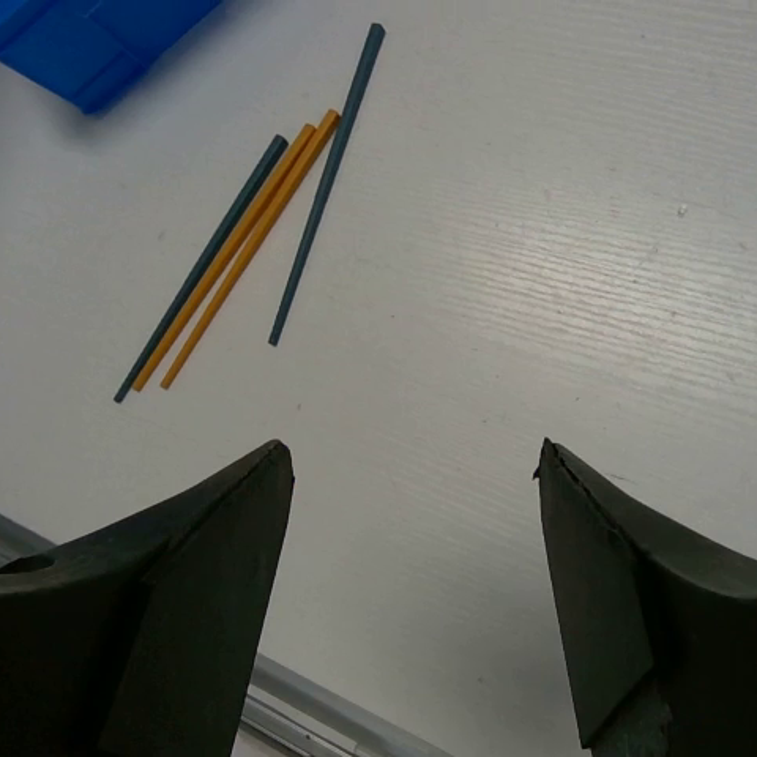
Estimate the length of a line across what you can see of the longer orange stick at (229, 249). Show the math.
True size ≈ 18.8 cm
Edges: (136, 390), (312, 126)
Size in the image = √((312 - 136)² + (390 - 126)²) = 317 px
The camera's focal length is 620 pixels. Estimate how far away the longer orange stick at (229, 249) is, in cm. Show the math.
Distance = focal length · true size / size in the image = 620 · 18.8 / 317 = 36.8 cm
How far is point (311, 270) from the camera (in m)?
0.345
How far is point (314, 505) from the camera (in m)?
0.333
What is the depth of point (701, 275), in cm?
28.5
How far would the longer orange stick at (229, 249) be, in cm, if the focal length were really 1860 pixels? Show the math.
Distance = focal length · true size / size in the image = 1860 · 18.8 / 317 = 110.3 cm
